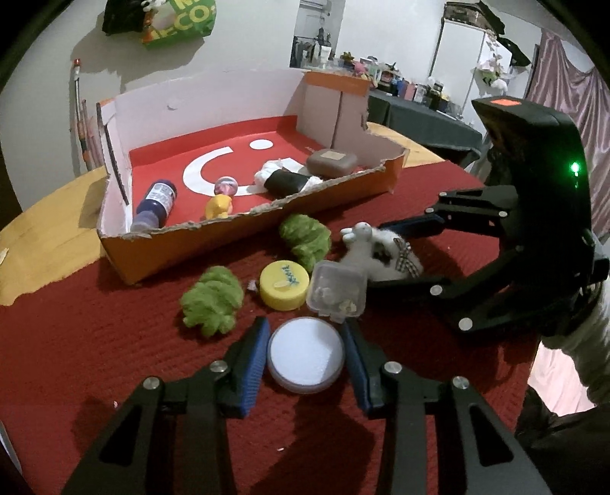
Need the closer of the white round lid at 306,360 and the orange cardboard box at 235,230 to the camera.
The white round lid is closer to the camera.
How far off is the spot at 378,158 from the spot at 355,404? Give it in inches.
10.3 in
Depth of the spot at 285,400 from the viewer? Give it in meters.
Roughly 0.110 m.
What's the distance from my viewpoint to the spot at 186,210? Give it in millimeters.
Roughly 190 mm.
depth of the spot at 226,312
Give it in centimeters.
Roughly 12.4 cm.
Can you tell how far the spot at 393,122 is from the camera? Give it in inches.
It's roughly 31.4 in from the lens.
